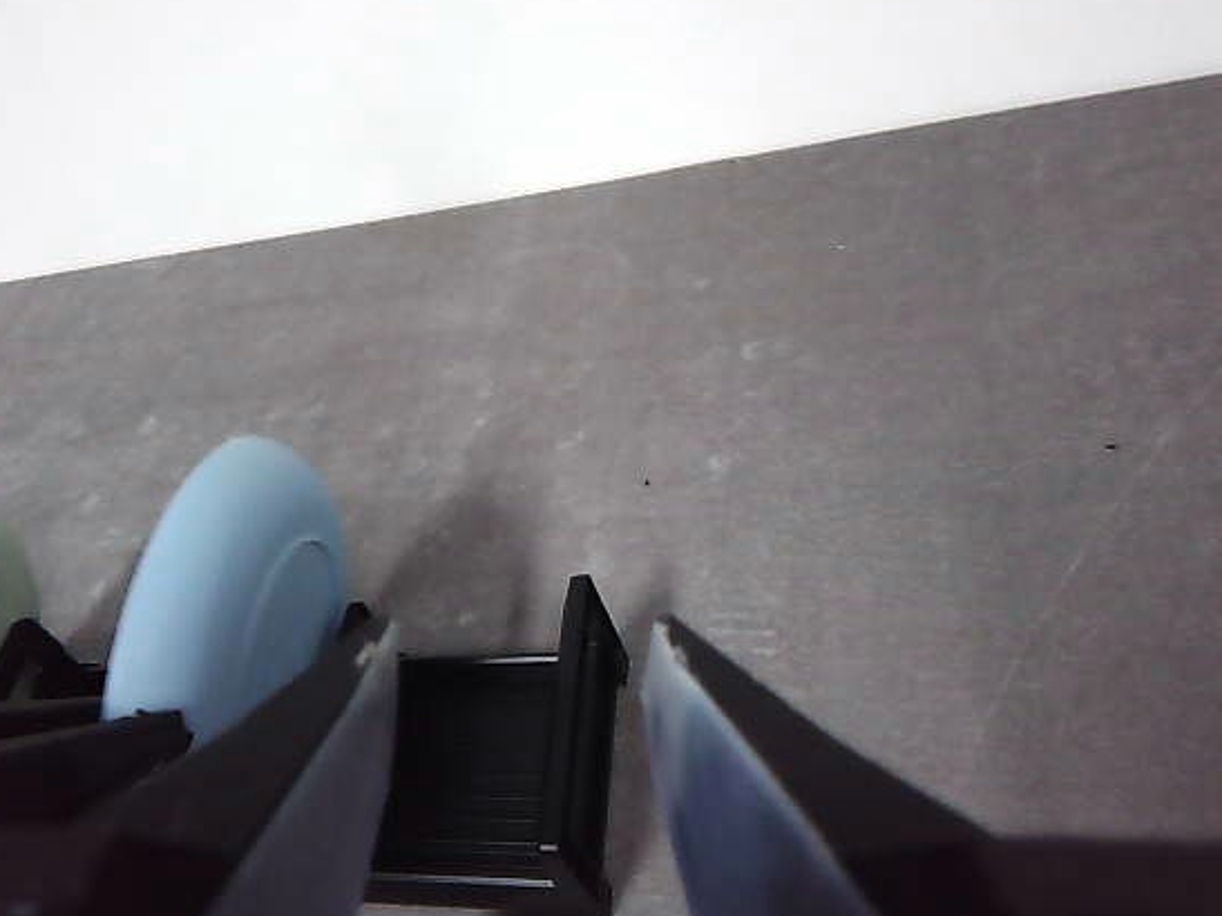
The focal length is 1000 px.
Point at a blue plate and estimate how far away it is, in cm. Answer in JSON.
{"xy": [228, 586], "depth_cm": 34.9}
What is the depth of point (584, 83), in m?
0.704
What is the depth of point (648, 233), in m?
0.699
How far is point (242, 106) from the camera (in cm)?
75.6
